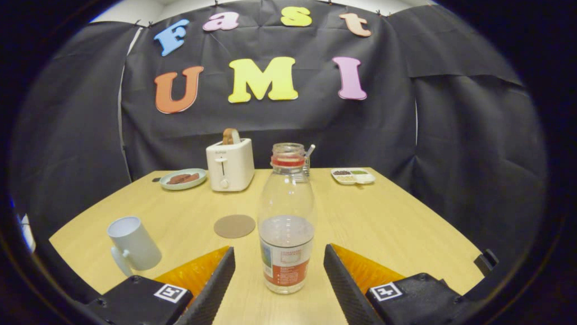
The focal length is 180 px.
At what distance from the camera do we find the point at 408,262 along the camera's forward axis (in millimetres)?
241

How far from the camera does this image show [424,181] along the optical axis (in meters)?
0.849

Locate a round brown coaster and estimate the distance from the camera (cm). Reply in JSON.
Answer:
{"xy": [234, 226], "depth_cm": 39.5}

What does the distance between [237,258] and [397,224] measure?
0.374m

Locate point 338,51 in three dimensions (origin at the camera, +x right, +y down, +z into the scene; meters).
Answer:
(0.286, -0.720, 0.829)

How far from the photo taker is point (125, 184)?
0.837 m

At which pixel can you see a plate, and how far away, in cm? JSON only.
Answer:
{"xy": [183, 178], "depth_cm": 68.6}

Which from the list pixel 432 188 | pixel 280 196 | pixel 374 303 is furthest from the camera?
pixel 432 188

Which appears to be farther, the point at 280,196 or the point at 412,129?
the point at 412,129

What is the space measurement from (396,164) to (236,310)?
1.064 metres

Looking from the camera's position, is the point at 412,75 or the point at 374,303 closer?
the point at 374,303

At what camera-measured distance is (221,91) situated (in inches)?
33.89

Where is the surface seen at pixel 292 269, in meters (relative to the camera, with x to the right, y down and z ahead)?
(0.006, 0.148, 0.188)

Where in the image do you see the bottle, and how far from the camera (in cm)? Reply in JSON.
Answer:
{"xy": [287, 223], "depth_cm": 17.2}

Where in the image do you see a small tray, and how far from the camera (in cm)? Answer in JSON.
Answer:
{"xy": [353, 176], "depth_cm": 66.5}

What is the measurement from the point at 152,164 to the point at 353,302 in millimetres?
1219

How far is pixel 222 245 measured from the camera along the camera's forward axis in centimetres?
32.8

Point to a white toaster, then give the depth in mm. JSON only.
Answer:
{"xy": [229, 164], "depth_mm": 561}

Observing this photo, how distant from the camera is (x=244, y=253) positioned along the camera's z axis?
30.7 centimetres

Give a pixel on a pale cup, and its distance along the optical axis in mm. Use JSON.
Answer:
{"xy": [133, 244], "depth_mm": 206}

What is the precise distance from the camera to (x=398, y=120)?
2.908ft

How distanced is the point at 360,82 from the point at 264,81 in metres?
0.507

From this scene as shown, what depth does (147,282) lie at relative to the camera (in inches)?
2.13
